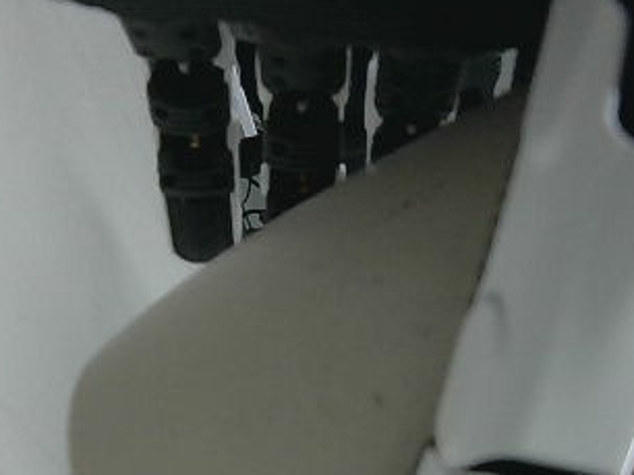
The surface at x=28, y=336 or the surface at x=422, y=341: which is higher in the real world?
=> the surface at x=422, y=341
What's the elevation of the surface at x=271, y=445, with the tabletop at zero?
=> about 15.2 centimeters
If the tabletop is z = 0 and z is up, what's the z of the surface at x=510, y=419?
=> about 17.9 centimeters
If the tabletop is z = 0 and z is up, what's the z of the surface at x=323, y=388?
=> about 15.9 centimeters
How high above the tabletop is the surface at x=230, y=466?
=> about 14.6 centimeters
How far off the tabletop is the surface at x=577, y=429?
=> about 18.4 centimeters
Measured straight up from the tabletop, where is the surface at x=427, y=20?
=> about 17.7 centimeters
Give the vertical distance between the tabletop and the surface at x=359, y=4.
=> about 17.1 centimeters
